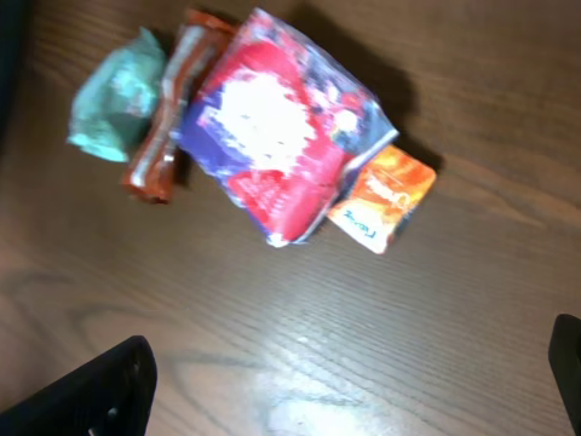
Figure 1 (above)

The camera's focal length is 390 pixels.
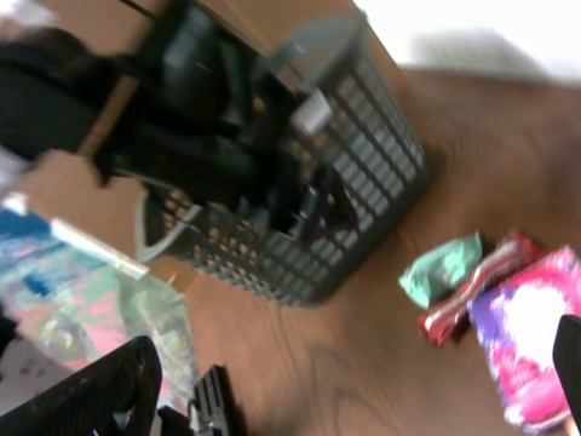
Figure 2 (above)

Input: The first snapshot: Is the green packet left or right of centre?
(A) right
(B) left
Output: (B) left
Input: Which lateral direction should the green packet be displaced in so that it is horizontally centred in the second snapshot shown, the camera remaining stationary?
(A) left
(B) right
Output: (A) left
